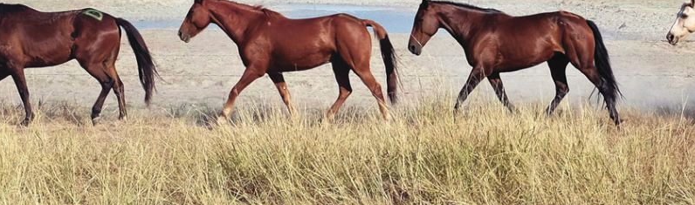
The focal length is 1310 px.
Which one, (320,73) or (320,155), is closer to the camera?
(320,155)

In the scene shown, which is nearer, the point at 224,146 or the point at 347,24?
the point at 224,146

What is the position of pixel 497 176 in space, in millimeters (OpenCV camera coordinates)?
(909, 451, 7901)

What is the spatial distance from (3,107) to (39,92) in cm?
236

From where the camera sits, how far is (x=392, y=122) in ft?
31.4

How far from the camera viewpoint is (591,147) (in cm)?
805

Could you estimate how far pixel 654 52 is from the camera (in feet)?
68.9

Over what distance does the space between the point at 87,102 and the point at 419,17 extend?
483 centimetres

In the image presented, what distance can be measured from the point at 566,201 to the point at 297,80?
10.1 m

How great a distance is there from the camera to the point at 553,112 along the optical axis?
402 inches

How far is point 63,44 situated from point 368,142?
18.0 ft

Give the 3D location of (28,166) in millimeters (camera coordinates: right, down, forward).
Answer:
(-2011, 401, 8433)

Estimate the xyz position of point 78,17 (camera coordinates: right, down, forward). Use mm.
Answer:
(-2689, -851, 13293)

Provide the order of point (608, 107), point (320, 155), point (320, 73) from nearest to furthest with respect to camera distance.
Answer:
point (320, 155) → point (608, 107) → point (320, 73)

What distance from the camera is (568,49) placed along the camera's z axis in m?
12.2

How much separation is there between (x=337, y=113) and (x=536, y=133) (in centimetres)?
477

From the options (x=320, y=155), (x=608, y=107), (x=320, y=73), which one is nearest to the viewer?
(x=320, y=155)

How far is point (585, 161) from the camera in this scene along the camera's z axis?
7.91 meters

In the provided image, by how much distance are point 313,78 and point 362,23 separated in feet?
16.8

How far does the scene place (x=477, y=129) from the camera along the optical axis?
837 cm

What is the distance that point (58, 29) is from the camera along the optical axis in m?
13.2

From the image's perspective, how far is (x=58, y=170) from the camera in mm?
8508

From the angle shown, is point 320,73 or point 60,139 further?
point 320,73
